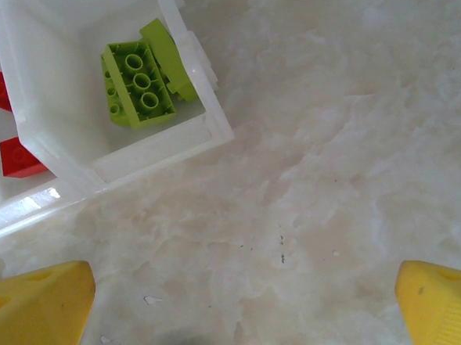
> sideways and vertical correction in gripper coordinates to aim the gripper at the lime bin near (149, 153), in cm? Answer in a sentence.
Aligning the claw with the lime bin near (149, 153) in gripper coordinates takes 7.0 cm to the left and 2.2 cm down.
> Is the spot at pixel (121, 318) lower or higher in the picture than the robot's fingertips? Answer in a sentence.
In the picture, the spot at pixel (121, 318) appears lower than the robot's fingertips.
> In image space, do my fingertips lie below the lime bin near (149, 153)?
Yes.
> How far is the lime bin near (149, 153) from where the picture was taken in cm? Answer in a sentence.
From the lens, the lime bin near (149, 153) is about 22.9 cm away.
